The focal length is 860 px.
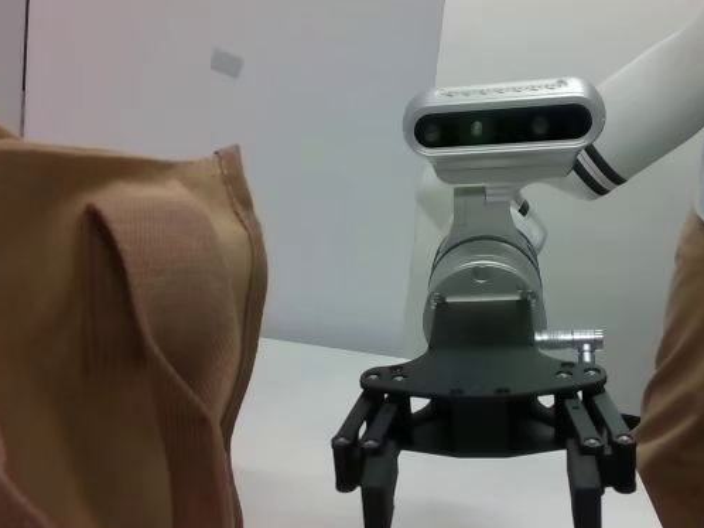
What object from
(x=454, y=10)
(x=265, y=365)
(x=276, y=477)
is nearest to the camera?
(x=276, y=477)

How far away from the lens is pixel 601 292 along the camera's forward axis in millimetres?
2352

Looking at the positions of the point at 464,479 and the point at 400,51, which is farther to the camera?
the point at 400,51

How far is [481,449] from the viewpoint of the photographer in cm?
33.8

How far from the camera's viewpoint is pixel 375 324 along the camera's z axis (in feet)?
2.847

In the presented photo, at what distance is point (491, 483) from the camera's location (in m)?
0.577

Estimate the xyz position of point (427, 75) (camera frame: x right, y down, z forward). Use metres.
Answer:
(0.072, -0.180, 0.823)

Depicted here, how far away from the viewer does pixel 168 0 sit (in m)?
0.862

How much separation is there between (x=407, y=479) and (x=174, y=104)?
480mm

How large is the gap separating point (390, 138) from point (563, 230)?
1.593 m

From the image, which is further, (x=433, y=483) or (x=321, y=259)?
(x=321, y=259)

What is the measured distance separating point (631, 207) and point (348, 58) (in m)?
1.652

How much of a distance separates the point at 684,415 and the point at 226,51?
779mm

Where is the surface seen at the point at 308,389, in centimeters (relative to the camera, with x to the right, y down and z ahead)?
(-3.6, 10.7, 72.8)

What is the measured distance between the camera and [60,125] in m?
0.899

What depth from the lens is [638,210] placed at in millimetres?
2303

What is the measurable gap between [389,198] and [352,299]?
0.108 metres

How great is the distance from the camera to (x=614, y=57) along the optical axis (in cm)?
203.8

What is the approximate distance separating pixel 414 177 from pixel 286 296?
0.179m

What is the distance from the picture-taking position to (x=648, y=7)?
2.010m

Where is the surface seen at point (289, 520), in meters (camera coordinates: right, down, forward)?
(-0.036, 0.149, 0.503)

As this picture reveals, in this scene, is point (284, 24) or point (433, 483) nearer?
point (433, 483)

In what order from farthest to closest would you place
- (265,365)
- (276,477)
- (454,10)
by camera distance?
(454,10) → (265,365) → (276,477)
